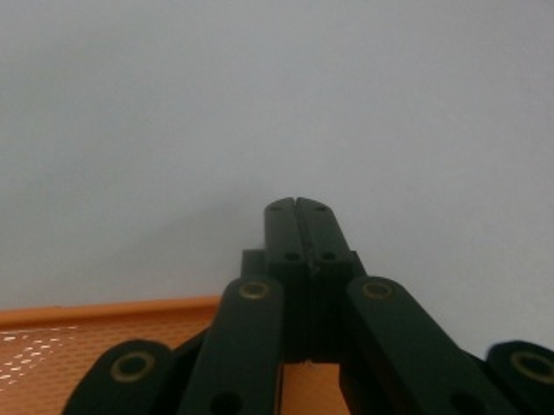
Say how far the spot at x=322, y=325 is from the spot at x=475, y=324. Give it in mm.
77

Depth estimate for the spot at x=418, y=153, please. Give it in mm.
148

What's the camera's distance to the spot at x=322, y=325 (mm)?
76

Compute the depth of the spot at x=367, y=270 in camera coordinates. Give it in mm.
124

